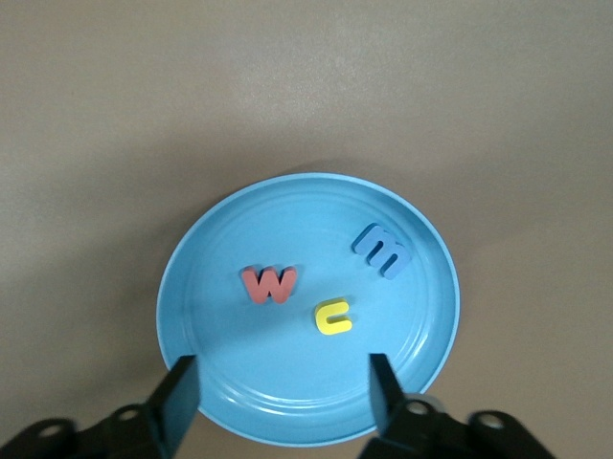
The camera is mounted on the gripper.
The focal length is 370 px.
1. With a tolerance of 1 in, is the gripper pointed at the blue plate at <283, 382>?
No.
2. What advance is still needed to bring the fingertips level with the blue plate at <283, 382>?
Approximately 9.9 cm.
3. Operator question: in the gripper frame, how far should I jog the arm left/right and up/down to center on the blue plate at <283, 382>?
0.6 cm left / 6.3 cm down.
